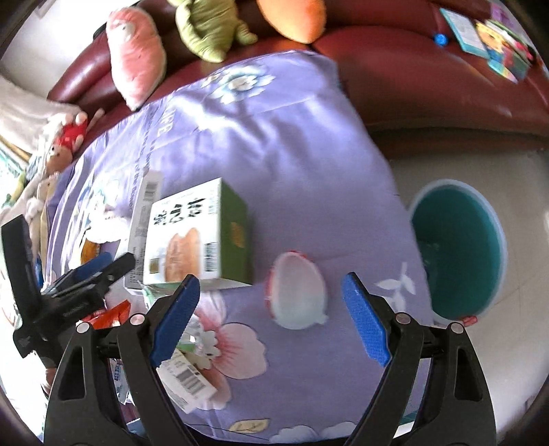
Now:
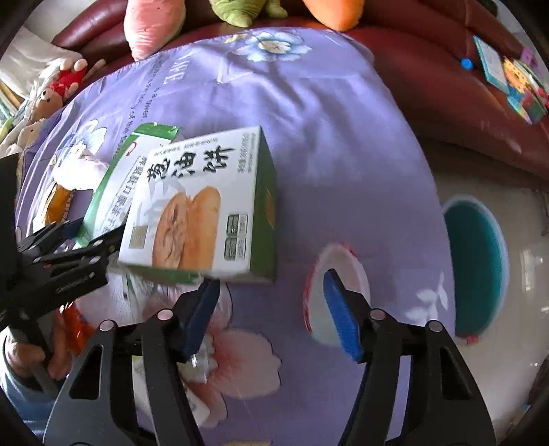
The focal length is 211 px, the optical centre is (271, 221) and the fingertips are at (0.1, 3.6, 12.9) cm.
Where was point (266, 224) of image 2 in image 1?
[233, 245]
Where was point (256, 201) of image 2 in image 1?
[222, 232]
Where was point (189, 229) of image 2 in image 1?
[184, 256]
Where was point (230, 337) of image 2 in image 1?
[227, 330]
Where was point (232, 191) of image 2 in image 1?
[206, 228]
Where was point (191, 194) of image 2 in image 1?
[183, 233]
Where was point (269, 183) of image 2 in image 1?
[235, 216]
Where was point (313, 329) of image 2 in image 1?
[277, 317]
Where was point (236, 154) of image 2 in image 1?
[207, 202]
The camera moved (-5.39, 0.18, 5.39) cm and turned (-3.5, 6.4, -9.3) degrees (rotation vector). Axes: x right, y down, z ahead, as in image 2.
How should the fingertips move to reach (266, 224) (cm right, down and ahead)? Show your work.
In image 1: (233, 245)
Lens distortion: small
Corrected for the turn = (233, 245) rotated by (3.5, -6.4, 9.3) degrees = (206, 224)
Parallax in x = 206 - 266 = -60 px
Pixels from centre = 206 - 271 = -65 px
Depth = (focal length * move right - pixels from centre * move ahead) / parallax = (211 * (-5.39) - (-65) * 5.39) / (-60) = (-1137.29 - (-350.35)) / (-60) = -786.94 / (-60) = 13.1 cm
Right of the camera = (x - centre x) * depth / focal length = (266 - 271) * 13.1 / 211 = -0.3 cm
Down from the camera = (y - centre y) * depth / focal length = (224 - 221) * 13.1 / 211 = 0.2 cm
From the fingertips = (right, down, depth) - fingertips = (-0.3, 0.2, 13.1) - (0.1, 3.6, 12.9) = (-0.4, -3.4, 0.2) cm
Between the fingers? no
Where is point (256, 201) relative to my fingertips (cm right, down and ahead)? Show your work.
In image 1: (222, 232)
Lens distortion: small
Corrected for the turn = (222, 232) rotated by (3.5, -6.4, 9.3) degrees = (196, 209)
Parallax in x = 196 - 256 = -60 px
Pixels from centre = 196 - 271 = -75 px
Depth = (focal length * move right - pixels from centre * move ahead) / parallax = (211 * (-5.39) - (-75) * 5.39) / (-60) = (-1137.29 - (-404.25)) / (-60) = -733.04 / (-60) = 12.2 cm
Right of the camera = (x - centre x) * depth / focal length = (256 - 271) * 12.2 / 211 = -0.9 cm
Down from the camera = (y - centre y) * depth / focal length = (201 - 221) * 12.2 / 211 = -1.2 cm
From the fingertips = (right, down, depth) - fingertips = (-0.9, -1.2, 12.2) - (0.1, 3.6, 12.9) = (-1.0, -4.8, -0.7) cm
Between the fingers? no
